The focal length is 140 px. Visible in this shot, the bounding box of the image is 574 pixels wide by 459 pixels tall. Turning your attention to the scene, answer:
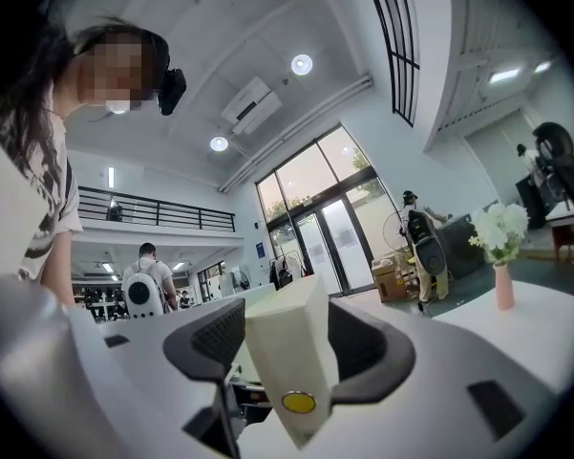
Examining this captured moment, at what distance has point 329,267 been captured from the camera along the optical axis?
3.468 m

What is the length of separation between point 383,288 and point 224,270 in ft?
17.609

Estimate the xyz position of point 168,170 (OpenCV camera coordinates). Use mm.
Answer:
(-3666, -1810, 3476)

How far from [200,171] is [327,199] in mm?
4488

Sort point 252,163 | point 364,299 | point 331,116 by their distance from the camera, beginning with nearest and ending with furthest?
point 364,299
point 331,116
point 252,163

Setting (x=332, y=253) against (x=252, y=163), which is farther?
(x=252, y=163)

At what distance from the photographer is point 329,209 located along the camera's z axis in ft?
11.767

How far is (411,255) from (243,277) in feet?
14.133

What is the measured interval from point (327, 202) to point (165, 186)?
4.718m

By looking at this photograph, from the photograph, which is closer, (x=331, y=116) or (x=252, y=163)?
(x=331, y=116)

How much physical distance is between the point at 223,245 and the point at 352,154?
4496 mm

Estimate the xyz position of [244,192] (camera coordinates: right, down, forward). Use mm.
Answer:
(-1588, -1360, 5073)

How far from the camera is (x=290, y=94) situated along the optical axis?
3.125 meters

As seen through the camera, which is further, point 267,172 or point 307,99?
point 267,172

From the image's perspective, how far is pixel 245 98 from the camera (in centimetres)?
273.4

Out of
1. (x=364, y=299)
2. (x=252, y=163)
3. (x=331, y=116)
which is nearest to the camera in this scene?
(x=364, y=299)

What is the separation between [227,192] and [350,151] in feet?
15.327

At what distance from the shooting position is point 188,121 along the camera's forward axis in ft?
10.339

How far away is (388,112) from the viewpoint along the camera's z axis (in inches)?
97.42

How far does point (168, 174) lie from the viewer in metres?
3.591

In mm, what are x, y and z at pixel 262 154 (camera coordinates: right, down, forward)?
(-784, -2384, 4197)

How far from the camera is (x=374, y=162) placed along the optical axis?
2761 millimetres

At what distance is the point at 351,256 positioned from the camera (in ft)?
10.465
